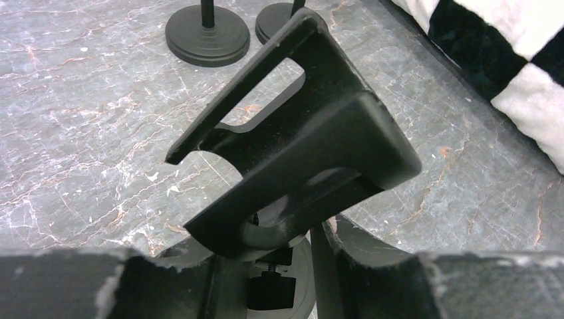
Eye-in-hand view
### is the empty black clip stand near (298, 152) further away than 10 cm from cam
Return a boolean.
False

### Next, the distance between the empty black clip stand near (298, 152) and the surface at (193, 12). [centimetres] No need to be exact. Number only.
40

### Between the surface at (429, 226) and the surface at (199, 95), how far is it, in centimetres? No need to be exact. Number only.
30

### Quick one: depth of the surface at (112, 119), in centimetres? No need to be exact. Number only.
31

### Is the surface at (193, 12) farther from the camera than the surface at (16, 169), or is it the other way around?
surface at (193, 12)

